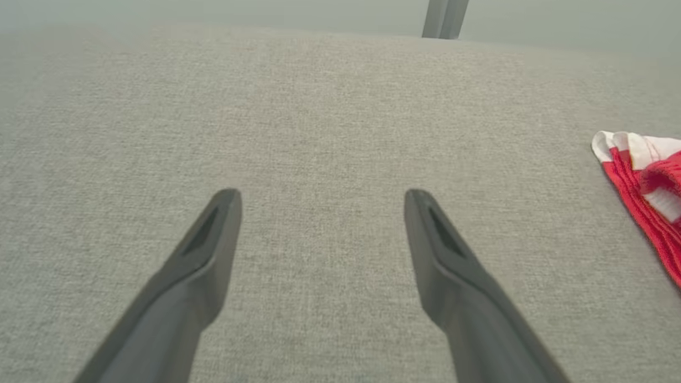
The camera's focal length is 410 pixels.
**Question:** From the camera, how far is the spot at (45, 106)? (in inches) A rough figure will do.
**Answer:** 10

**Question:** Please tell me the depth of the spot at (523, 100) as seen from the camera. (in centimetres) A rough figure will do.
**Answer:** 30

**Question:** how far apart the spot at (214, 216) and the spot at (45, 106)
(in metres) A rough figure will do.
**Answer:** 0.23

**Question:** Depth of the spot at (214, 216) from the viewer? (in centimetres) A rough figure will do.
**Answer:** 10

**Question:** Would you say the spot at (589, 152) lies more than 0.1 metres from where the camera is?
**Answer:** yes

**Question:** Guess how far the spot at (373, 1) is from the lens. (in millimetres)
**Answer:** 663

